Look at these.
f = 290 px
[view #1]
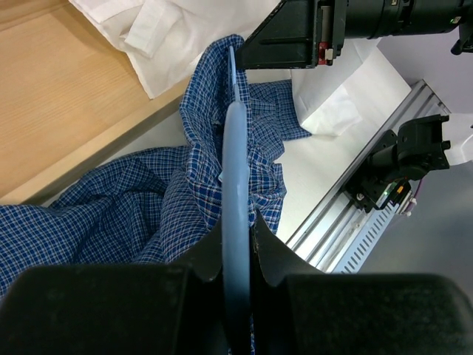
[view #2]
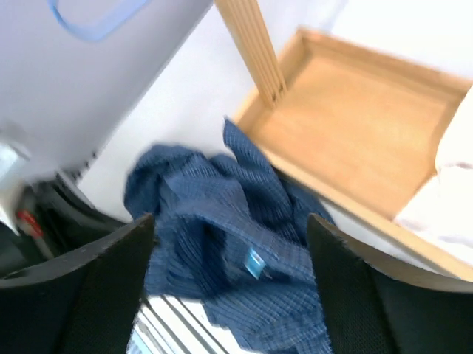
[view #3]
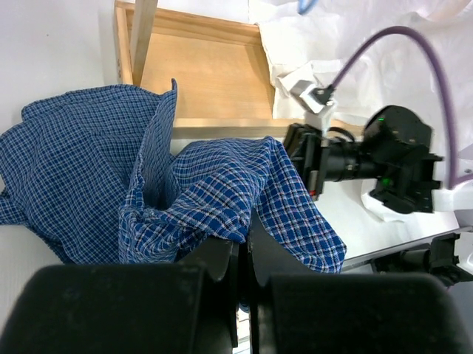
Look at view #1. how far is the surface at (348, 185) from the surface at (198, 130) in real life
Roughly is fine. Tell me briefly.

Looks like 39 centimeters.

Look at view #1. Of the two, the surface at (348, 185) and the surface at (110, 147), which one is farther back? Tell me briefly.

The surface at (348, 185), by depth.

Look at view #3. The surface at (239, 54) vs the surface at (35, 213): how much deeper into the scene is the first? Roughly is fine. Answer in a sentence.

Depth difference is 26 centimeters.

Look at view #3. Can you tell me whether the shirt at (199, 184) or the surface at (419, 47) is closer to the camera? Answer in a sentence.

The shirt at (199, 184) sits closer.

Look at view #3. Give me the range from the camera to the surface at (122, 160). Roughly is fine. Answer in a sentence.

I'd estimate 41 centimeters.

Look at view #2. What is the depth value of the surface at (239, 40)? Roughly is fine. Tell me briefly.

About 37 centimeters from the camera.

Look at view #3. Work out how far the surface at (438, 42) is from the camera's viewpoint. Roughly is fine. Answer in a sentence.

Its depth is about 52 centimeters.

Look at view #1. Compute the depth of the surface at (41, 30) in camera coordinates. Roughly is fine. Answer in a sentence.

Its depth is about 40 centimeters.

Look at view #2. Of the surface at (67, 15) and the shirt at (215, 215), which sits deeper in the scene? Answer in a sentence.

The surface at (67, 15) is further away.

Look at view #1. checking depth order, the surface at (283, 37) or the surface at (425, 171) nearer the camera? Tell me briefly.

The surface at (283, 37), I think.

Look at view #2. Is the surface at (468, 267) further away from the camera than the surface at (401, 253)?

no

